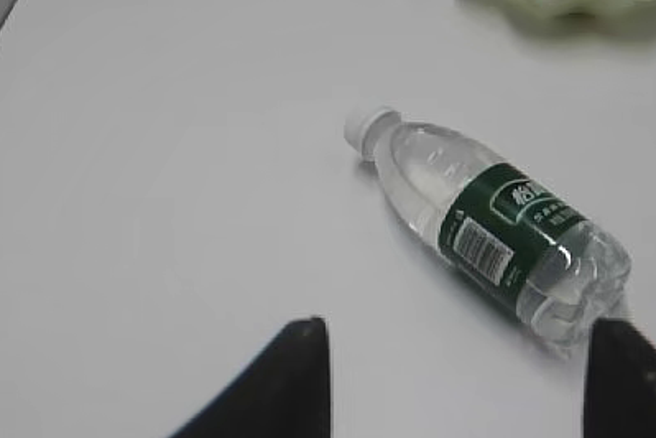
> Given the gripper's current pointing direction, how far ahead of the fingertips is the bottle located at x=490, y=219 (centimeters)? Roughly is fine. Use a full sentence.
Along the gripper's pointing direction, the bottle located at x=490, y=219 lies ahead of the fingertips by 25 cm.
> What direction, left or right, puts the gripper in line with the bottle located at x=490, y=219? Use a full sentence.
To line up with the bottle located at x=490, y=219, the gripper must shift right.
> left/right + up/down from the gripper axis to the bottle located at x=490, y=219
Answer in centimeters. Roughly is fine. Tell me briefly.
You'd move 2 cm to the right and 9 cm down.
